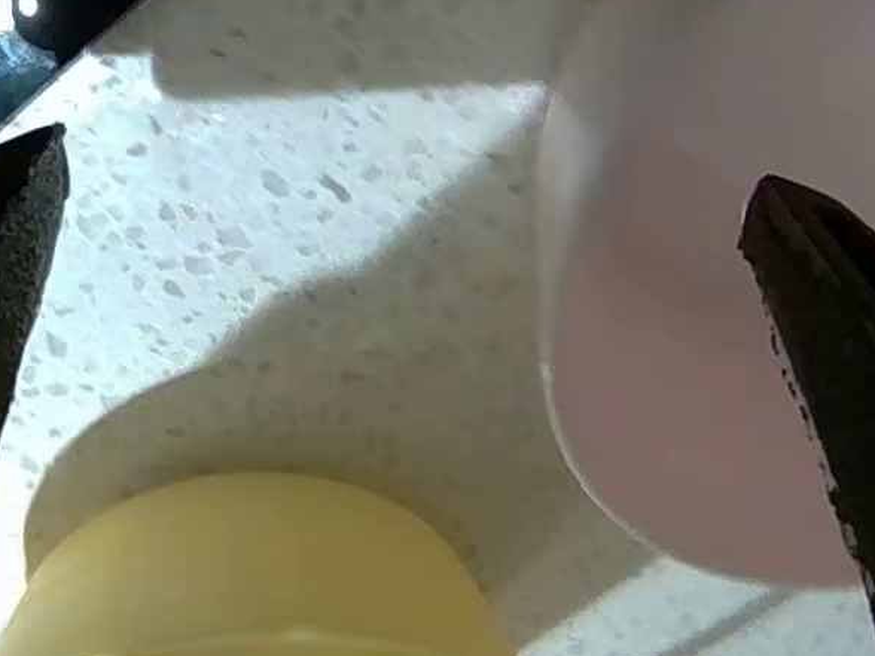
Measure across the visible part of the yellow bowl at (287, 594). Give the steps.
Real size ≈ 9.0 cm
Opposite edges: (28, 585), (486, 601)
Size in the image = √((486 - 28)² + (601 - 585)²) = 458 px
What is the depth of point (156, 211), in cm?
16.9
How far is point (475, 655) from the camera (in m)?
0.17
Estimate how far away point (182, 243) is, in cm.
17.2
